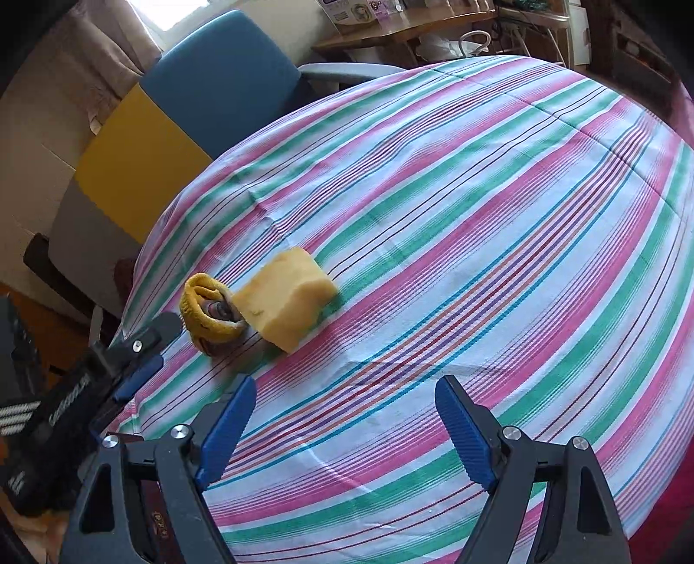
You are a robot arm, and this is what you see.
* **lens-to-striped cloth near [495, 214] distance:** 168 mm
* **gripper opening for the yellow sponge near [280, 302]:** 63 mm
